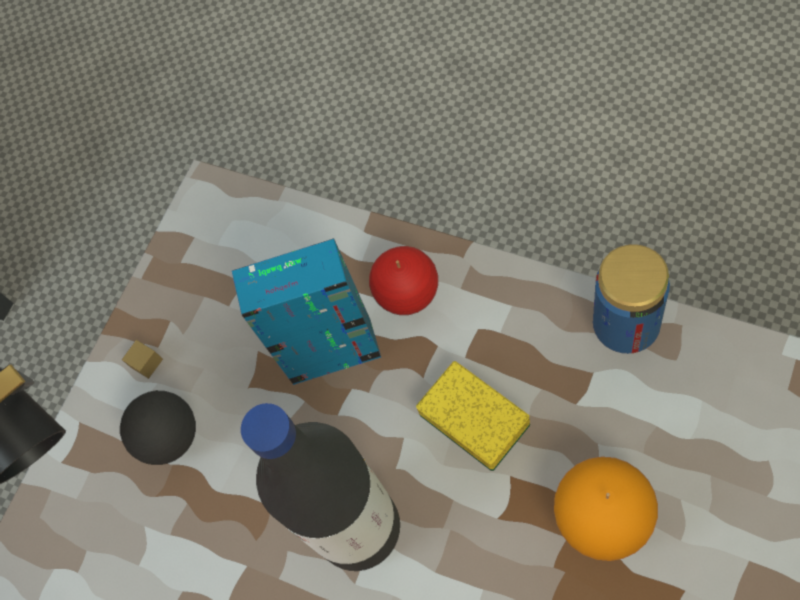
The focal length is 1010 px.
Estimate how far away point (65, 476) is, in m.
0.938
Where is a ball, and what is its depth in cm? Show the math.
Position in the image: (157, 427)
Endpoints: (120, 427), (195, 427)
Size in the image = 195 - 120 = 75 px
Physical size ≈ 6.4 cm
Distance from the camera = focal length · physical size / size in the image = 1010 · 6.4 / 75 = 86.2 cm
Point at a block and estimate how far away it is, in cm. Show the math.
Position in the image: (142, 359)
Endpoints: (129, 349), (155, 369)
Size in the image = √((155 - 129)² + (369 - 349)²) = 33 px
Physical size ≈ 3.1 cm
Distance from the camera = focal length · physical size / size in the image = 1010 · 3.1 / 33 = 94.9 cm
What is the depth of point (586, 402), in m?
0.894
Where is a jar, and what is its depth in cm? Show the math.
Position in the image: (630, 298)
Endpoints: (595, 291), (665, 306)
Size in the image = √((665 - 595)² + (306 - 291)²) = 72 px
Physical size ≈ 5.8 cm
Distance from the camera = focal length · physical size / size in the image = 1010 · 5.8 / 72 = 81.4 cm
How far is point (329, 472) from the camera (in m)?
0.675
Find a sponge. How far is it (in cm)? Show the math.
Position in the image: (473, 415)
Endpoints: (434, 384), (513, 446)
Size in the image = √((513 - 434)² + (446 - 384)²) = 100 px
Physical size ≈ 8.7 cm
Distance from the camera = focal length · physical size / size in the image = 1010 · 8.7 / 100 = 87.9 cm
